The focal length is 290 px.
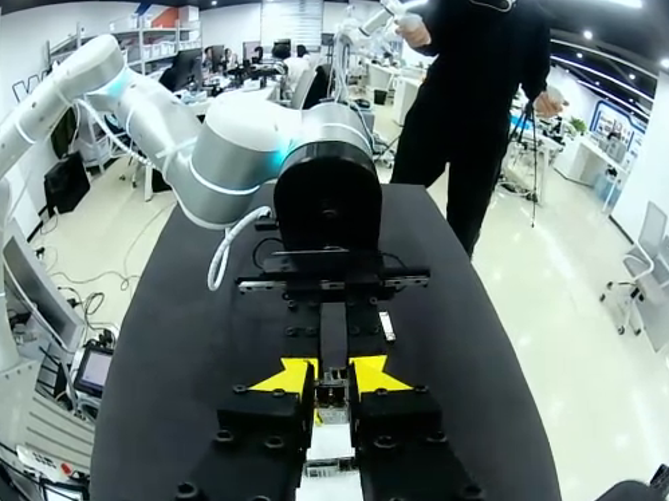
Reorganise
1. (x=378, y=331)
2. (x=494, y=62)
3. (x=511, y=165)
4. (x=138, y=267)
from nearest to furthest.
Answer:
(x=378, y=331) < (x=494, y=62) < (x=138, y=267) < (x=511, y=165)

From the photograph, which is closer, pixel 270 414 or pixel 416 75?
pixel 270 414

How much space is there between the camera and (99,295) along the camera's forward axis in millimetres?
1299

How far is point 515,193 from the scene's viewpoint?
2493 mm

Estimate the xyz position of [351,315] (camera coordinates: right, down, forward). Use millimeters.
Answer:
(10, 39, 167)

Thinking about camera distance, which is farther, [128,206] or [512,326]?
[128,206]

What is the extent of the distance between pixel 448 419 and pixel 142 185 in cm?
291.4

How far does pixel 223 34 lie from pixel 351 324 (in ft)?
17.603

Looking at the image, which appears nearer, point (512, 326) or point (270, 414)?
point (270, 414)

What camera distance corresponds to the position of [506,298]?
147.4 cm

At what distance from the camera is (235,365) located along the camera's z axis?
1.204 ft

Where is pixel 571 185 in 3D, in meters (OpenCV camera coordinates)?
(3.490, -1.015, 3.022)

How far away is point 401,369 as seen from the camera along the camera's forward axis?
374mm

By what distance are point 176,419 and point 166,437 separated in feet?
0.102

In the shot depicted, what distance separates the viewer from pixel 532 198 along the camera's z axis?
2.365 metres

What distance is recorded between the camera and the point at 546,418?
89.9 centimetres

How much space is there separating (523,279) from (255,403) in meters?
1.997

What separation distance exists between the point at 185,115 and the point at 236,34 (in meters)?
4.984

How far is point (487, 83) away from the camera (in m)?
0.762

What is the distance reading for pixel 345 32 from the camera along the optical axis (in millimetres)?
1676

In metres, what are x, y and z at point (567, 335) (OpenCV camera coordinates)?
(1.435, 0.508, 1.247)

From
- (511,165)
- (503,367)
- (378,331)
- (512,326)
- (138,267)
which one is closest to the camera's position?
(378,331)

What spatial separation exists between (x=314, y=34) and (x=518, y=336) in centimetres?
512.1
